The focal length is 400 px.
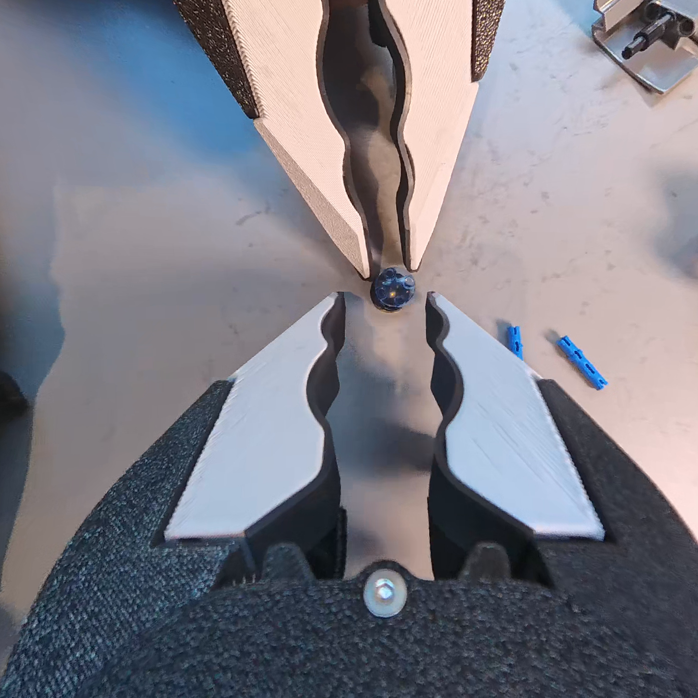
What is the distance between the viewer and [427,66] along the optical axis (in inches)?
4.22

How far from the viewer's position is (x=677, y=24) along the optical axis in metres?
0.145

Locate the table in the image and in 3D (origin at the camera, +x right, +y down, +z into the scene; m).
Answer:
[684,478], at (0.128, 0.049, 0.138)

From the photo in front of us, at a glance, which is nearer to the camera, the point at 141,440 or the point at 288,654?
the point at 288,654

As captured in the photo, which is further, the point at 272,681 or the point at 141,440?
the point at 141,440

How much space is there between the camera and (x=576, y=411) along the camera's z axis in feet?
0.264

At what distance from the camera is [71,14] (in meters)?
0.193

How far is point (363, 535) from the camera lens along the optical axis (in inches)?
6.01

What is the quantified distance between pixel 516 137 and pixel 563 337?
8.9 cm

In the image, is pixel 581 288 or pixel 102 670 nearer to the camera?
pixel 102 670

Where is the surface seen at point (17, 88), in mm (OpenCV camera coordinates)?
(-147, -118, 192)

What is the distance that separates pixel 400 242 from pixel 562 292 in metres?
0.069

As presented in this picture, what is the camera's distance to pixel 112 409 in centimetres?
17.1

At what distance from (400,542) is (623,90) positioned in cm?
21.0

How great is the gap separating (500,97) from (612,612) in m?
0.186

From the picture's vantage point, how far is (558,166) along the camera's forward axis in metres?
0.156

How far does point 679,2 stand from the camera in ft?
0.469

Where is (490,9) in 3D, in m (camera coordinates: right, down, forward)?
(0.039, -0.092, 0.100)
